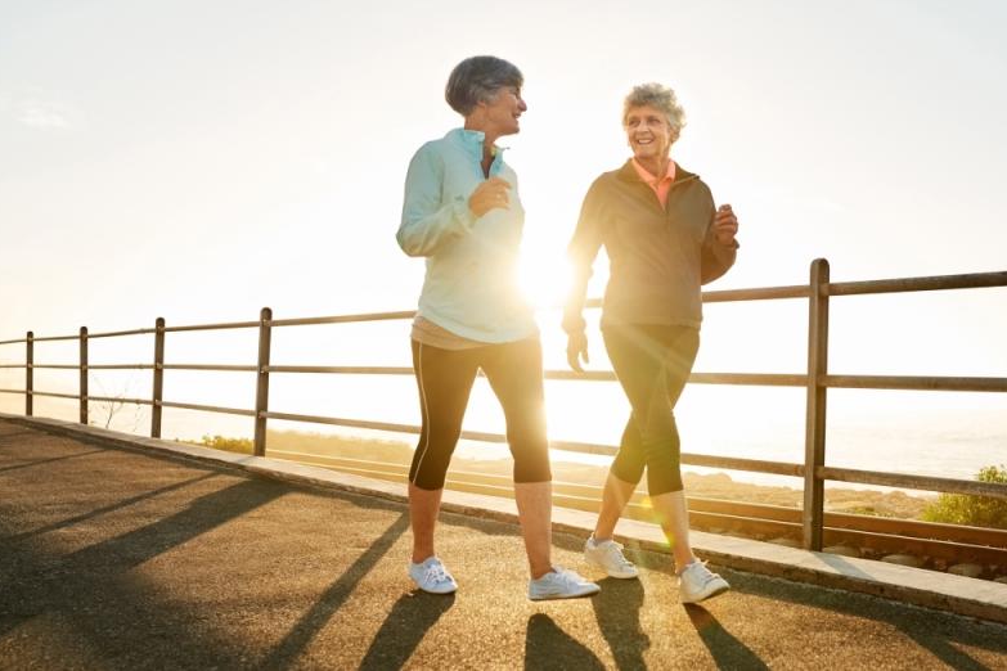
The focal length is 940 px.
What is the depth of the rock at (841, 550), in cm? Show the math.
Edge pixels: (823, 548), (860, 554)
True size: about 21.6 cm
Size in pixels = sqrt((860 - 823)^2 + (554 - 548)^2) = 37 px
Distance from the camera = focal length * true size / size in pixels = 940 * 21.6 / 37 = 548.8 cm
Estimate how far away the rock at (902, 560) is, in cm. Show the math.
Edge pixels: (881, 557), (924, 564)
True size: about 24.6 cm
Size in pixels = sqrt((924 - 881)^2 + (564 - 557)^2) = 44 px
Distance from the camera = focal length * true size / size in pixels = 940 * 24.6 / 44 = 525.5 cm
